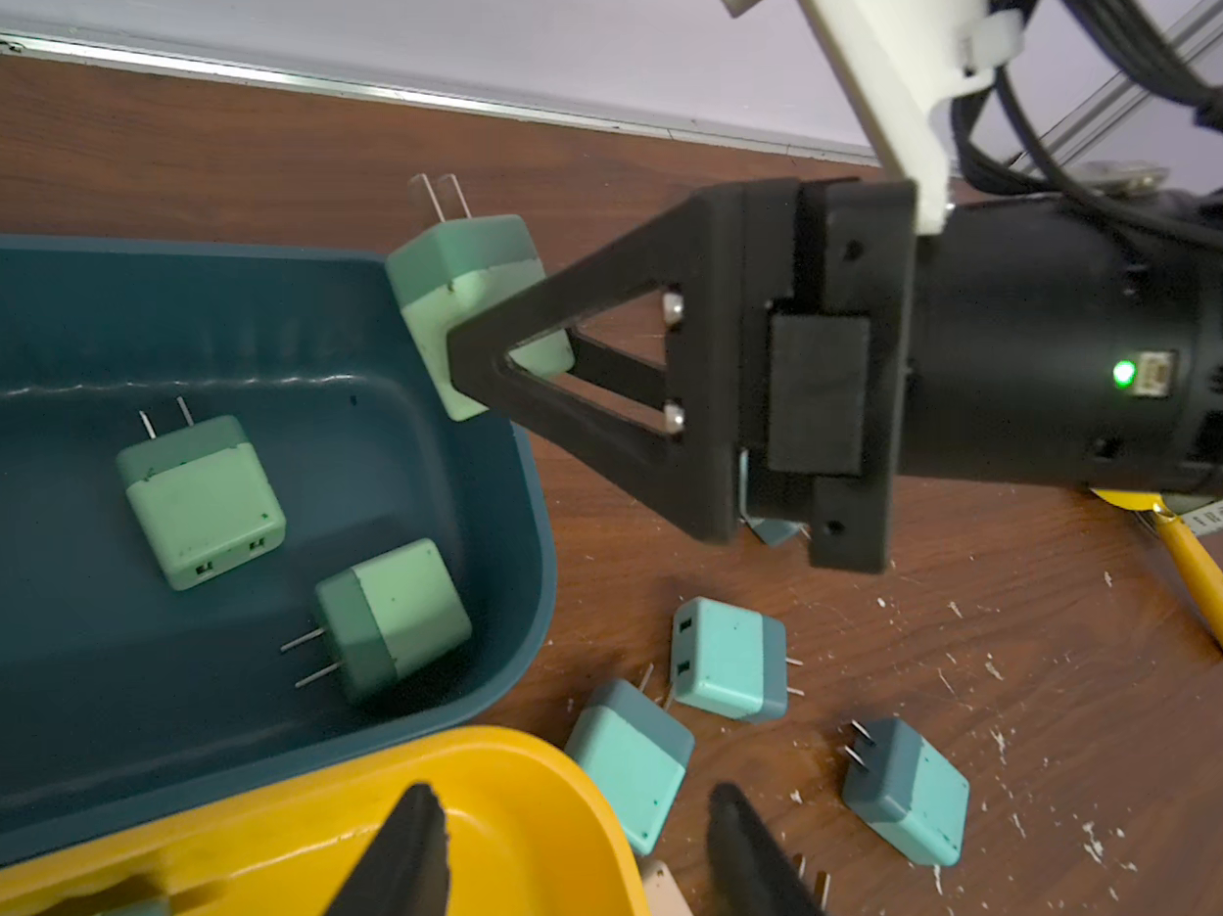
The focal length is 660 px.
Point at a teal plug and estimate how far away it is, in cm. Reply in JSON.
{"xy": [907, 789], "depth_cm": 28.5}
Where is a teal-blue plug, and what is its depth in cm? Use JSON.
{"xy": [730, 662], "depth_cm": 28.1}
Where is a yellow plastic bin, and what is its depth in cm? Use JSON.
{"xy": [254, 857], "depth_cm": 20.4}
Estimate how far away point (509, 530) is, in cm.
24.4
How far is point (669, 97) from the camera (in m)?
0.494
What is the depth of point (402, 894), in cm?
7.2
